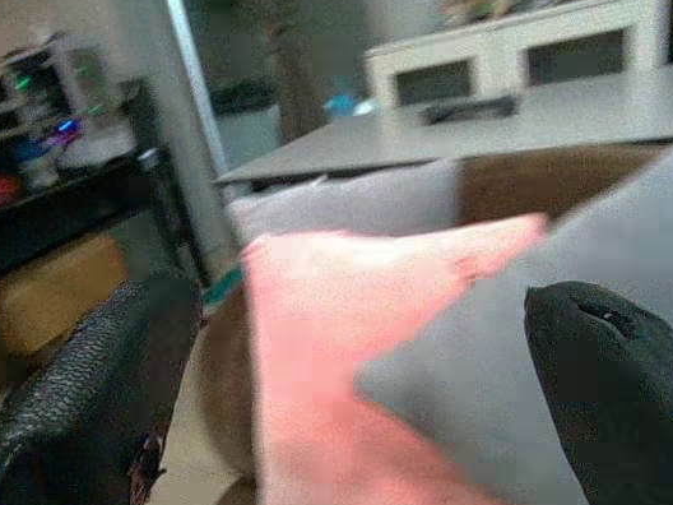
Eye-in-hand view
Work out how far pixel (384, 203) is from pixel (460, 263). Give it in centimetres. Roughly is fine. Estimated: 17 cm.
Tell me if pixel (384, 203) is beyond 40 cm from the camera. yes
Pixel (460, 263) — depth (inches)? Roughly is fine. I'd estimate 18 in.
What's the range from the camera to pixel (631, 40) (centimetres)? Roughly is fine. 121 cm.
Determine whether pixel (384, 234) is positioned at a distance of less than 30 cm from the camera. no
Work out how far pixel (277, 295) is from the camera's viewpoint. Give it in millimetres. About 508 mm from the camera.
